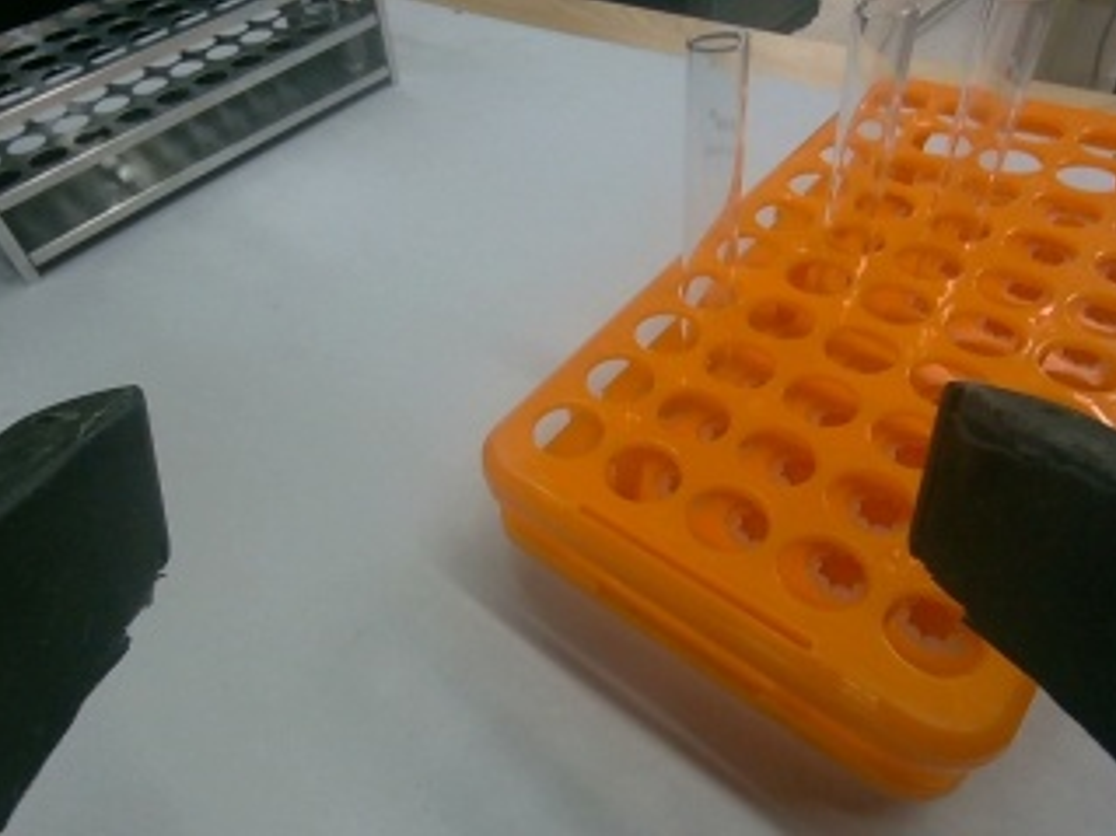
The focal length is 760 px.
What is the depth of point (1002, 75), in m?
0.195
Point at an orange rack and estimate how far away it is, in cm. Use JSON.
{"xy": [708, 459], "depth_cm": 18.0}
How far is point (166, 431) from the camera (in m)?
0.281
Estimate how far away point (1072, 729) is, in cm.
17.8
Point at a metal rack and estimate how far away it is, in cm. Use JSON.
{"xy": [64, 124], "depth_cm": 35.5}
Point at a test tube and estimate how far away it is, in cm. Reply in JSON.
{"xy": [876, 110], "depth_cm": 20.1}
